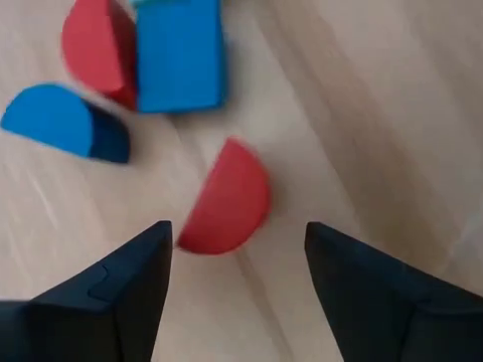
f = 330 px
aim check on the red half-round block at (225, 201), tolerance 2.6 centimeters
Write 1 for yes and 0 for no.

1

